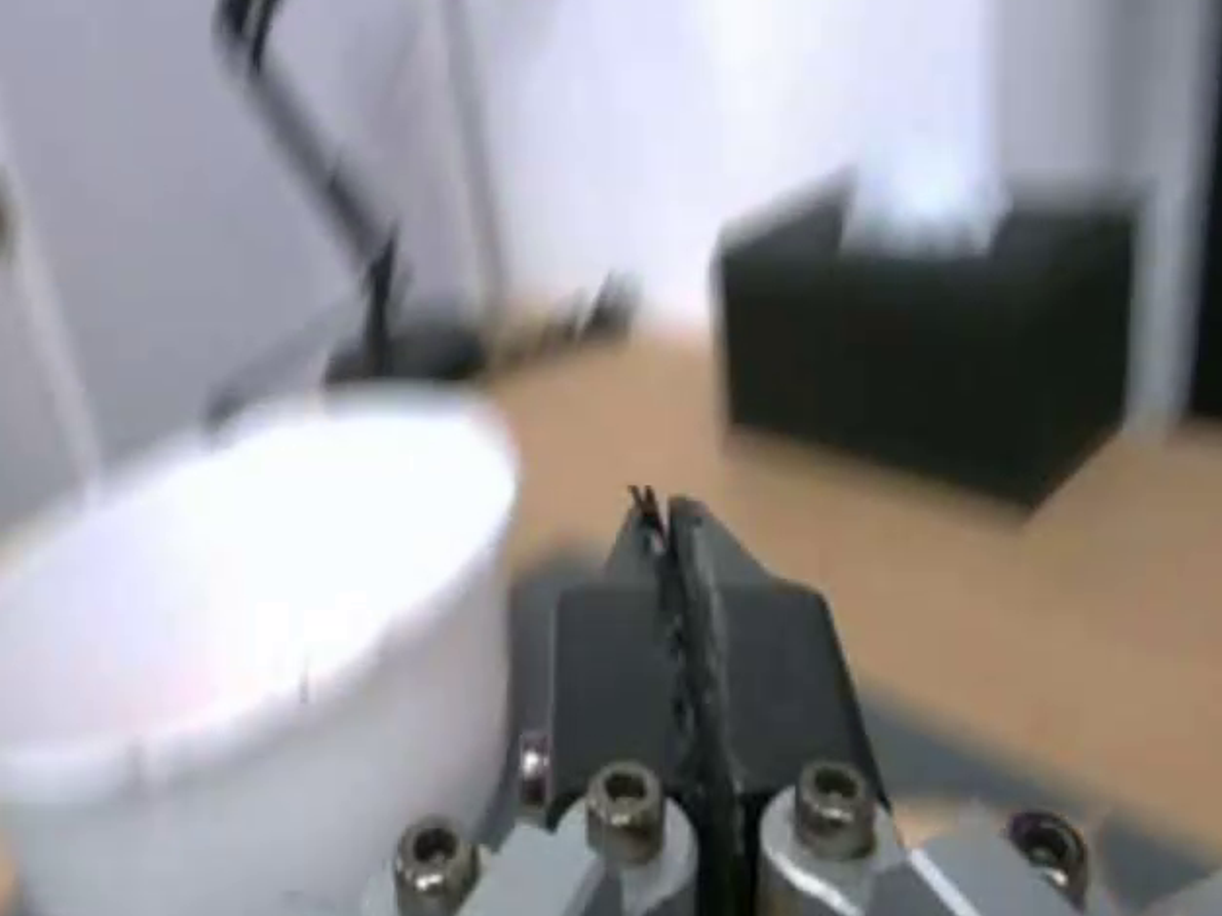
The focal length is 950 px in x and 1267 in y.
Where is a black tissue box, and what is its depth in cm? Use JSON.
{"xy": [971, 371], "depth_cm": 47.7}
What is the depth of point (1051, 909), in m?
0.072
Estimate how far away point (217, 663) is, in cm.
42.9
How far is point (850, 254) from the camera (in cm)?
52.9
